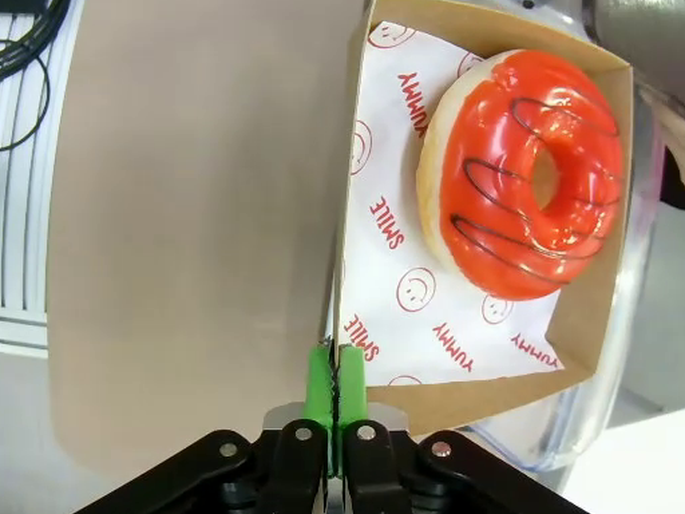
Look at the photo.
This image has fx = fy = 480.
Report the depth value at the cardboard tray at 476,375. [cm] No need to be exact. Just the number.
24
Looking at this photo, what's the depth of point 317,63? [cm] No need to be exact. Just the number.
41
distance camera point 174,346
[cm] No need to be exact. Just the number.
42
